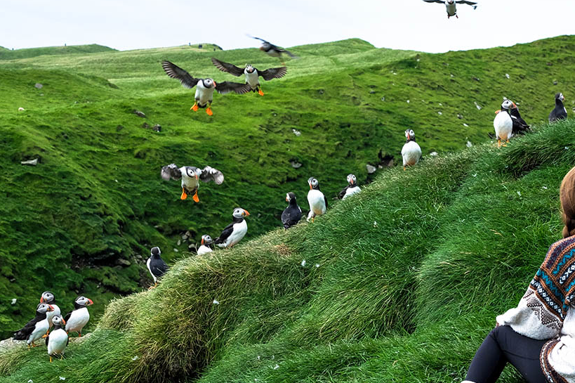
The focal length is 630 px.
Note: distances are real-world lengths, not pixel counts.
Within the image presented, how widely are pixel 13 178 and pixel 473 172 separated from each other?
14263 millimetres

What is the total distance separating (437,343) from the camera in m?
5.05

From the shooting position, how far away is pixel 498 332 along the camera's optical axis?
3598mm

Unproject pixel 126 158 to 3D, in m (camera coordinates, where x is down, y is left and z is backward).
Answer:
(-1.14, 5.60, -22.10)

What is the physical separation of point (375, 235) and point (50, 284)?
35.0 feet

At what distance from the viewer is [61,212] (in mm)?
17795

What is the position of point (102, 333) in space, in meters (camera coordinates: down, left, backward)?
(2.25, 2.94, -10.10)

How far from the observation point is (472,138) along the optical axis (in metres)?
27.7

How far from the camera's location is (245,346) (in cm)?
753

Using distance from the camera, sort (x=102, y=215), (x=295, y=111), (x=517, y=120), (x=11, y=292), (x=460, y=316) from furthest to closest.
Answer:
(x=295, y=111) → (x=102, y=215) → (x=11, y=292) → (x=517, y=120) → (x=460, y=316)

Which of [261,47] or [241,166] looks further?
[241,166]

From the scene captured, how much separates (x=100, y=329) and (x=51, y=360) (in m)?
1.28

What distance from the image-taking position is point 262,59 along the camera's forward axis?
152 ft

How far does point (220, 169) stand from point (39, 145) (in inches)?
243

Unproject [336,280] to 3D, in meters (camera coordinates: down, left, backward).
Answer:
(1.05, -0.59, -7.52)

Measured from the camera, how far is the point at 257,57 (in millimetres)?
46639

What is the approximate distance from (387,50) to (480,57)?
8995mm

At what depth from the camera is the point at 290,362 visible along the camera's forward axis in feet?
19.6

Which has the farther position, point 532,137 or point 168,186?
point 168,186

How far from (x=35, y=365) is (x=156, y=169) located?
13262 millimetres

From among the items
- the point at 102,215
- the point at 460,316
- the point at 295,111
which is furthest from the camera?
the point at 295,111

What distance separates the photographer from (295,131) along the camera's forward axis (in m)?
27.2

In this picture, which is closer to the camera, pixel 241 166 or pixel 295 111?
pixel 241 166
